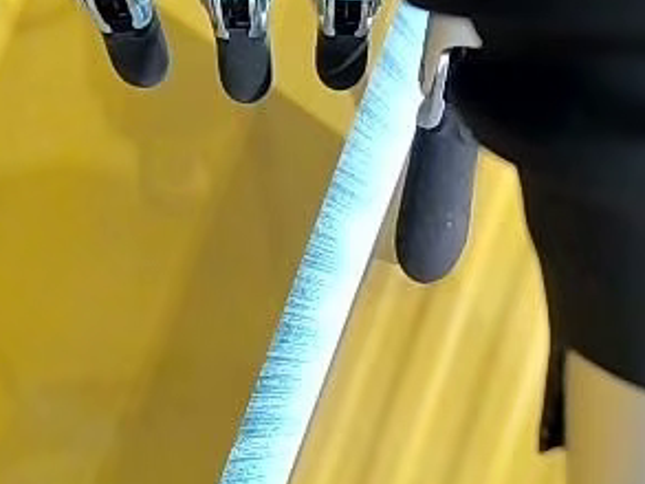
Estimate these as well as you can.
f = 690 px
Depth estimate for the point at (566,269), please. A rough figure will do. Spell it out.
six centimetres
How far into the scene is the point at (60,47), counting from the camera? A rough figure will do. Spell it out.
thirty centimetres
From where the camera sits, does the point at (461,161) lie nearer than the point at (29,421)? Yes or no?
yes
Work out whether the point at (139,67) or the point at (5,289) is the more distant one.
the point at (5,289)
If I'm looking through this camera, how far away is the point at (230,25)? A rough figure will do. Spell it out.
sixteen centimetres
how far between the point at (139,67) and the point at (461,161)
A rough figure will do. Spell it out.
eight centimetres
